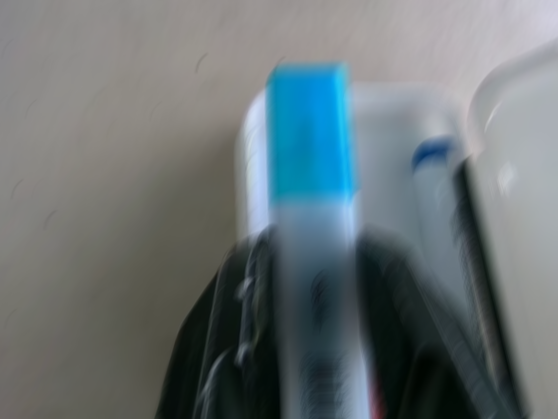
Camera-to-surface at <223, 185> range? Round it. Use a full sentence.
The camera is separated from the surface at <223, 185> by 5 inches.

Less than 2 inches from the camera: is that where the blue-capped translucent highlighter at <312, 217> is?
No

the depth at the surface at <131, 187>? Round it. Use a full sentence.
The distance from the camera to the surface at <131, 187> comes out to 5 inches.

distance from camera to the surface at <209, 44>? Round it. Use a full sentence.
The surface at <209, 44> lies at roughly 6 inches from the camera.

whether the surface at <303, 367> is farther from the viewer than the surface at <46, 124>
No

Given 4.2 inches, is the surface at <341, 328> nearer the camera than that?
Yes

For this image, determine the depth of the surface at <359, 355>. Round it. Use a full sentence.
From the lens, the surface at <359, 355> is about 3 inches away.

